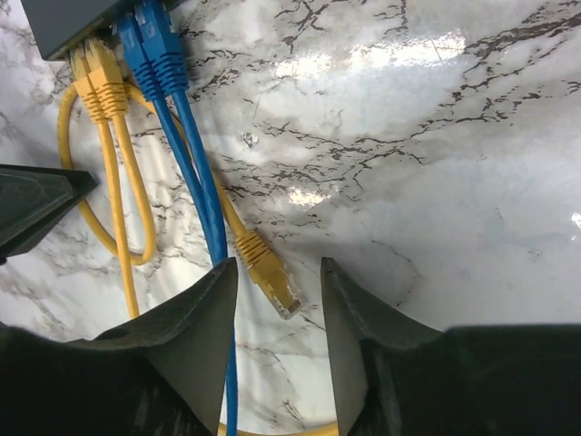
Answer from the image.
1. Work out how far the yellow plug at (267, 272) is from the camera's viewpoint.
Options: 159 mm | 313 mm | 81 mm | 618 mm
159 mm
